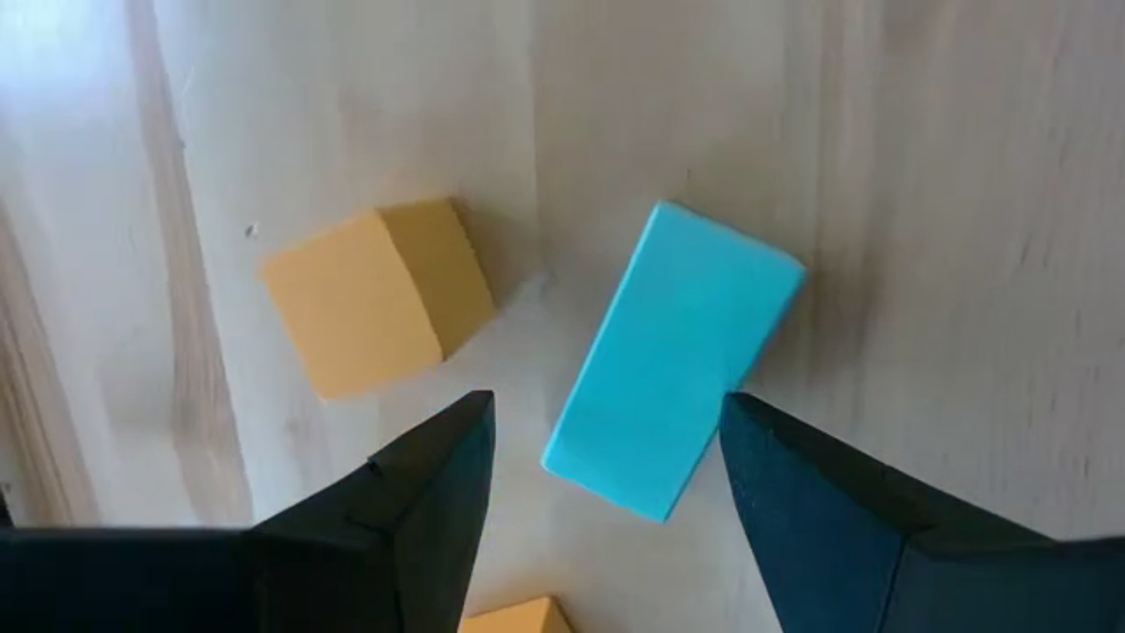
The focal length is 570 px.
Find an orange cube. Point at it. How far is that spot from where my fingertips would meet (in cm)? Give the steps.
Where the fingertips would meet: pixel (619, 421), depth: about 11.0 cm
Orange cube: pixel (380, 294), depth: about 10.1 cm
Ahead = object depth - fingertip depth = 10.1 - 11.0 = -0.9 cm
Right of the fingertips: about -4.3 cm
Down from the fingertips: about -2.4 cm
Straight-line distance = sqrt(ahead^2 + right^2 + down^2) = sqrt((-0.9)^2 + (-4.3)^2 + (-2.4)^2) = 5.0 cm
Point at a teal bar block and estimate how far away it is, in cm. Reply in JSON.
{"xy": [668, 380], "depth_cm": 10.6}
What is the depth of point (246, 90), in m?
0.13
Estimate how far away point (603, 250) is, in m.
0.12
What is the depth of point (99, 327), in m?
0.15
